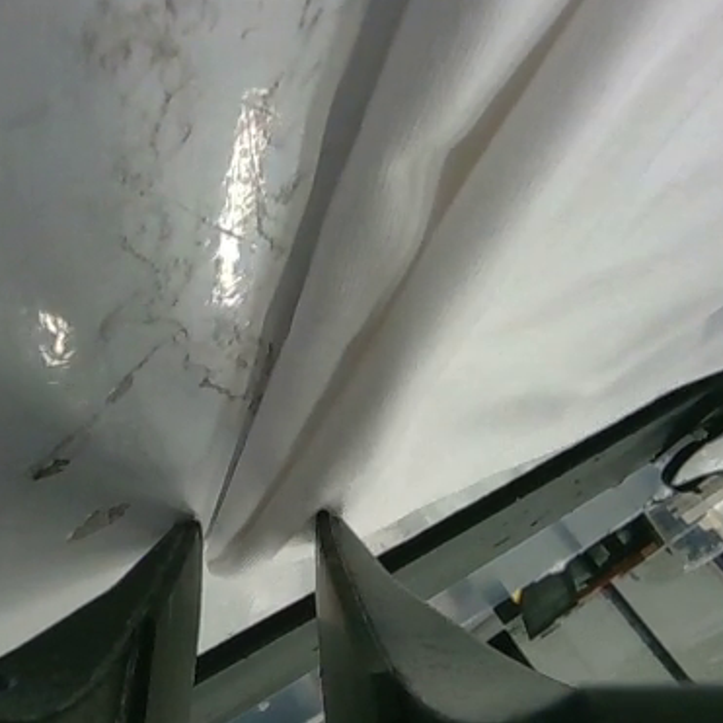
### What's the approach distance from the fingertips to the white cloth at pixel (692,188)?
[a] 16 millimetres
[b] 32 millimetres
b

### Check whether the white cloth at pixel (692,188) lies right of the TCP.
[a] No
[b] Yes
b

